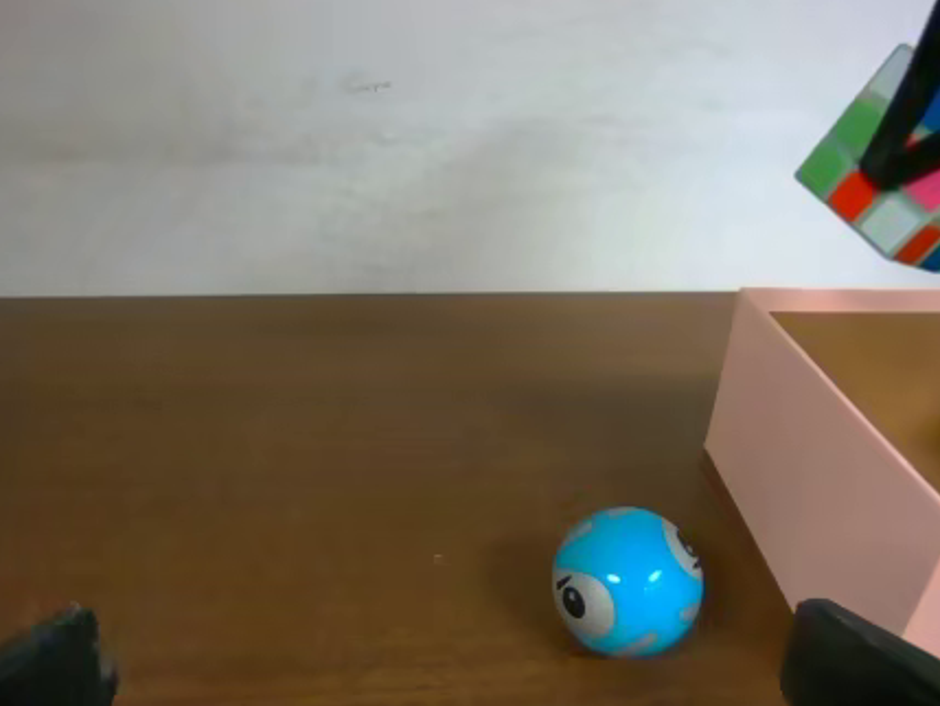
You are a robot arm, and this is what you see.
Stitching this image onto the left end of a panorama, would the blue ball sit nearer the stitch line than the far edge?
Yes.

After swapping the positions of the multicoloured puzzle cube @ column 936, row 222 and the blue ball in an editor, which side of the multicoloured puzzle cube @ column 936, row 222 is the blue ball on, left or right?
Right.

